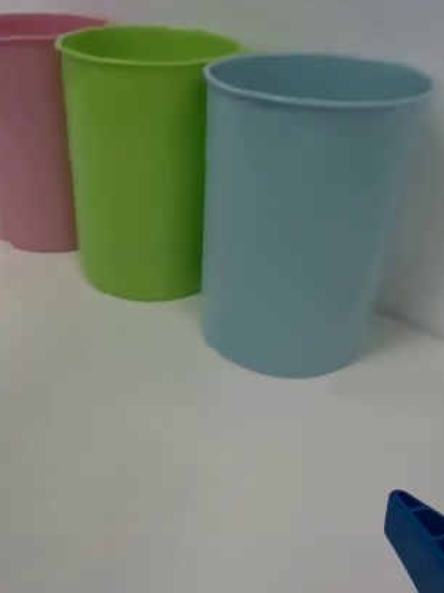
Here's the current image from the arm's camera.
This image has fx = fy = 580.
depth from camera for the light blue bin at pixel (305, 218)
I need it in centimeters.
40.9 cm.
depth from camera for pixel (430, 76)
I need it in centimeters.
47.7 cm.
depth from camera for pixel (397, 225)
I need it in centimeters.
53.8 cm.
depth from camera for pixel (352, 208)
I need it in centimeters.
40.6 cm.
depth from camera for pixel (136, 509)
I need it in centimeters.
35.9 cm.
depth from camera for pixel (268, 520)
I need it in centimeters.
36.1 cm.
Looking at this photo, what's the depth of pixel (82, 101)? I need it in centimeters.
48.2 cm.
